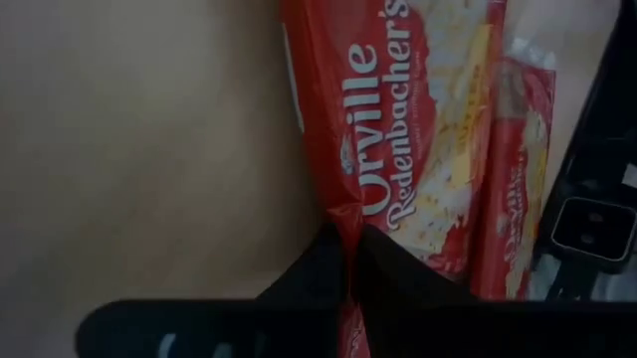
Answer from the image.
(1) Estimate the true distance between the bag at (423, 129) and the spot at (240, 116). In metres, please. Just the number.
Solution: 0.066
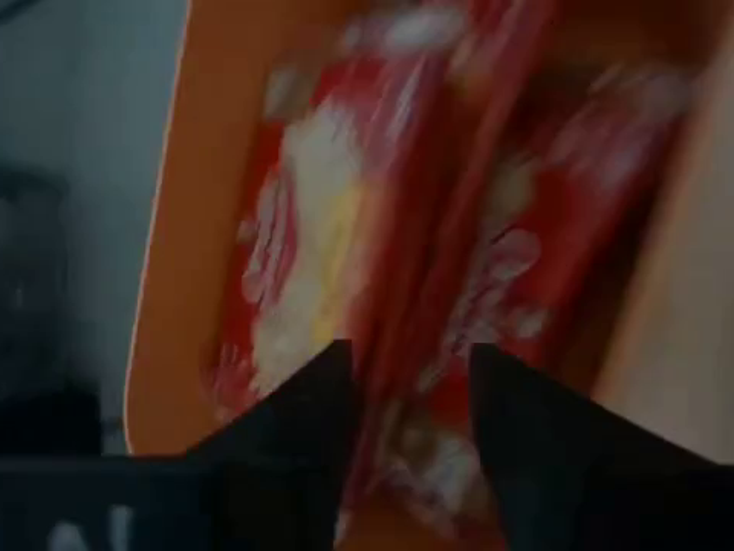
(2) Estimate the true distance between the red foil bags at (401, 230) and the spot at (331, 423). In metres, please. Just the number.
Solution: 0.091
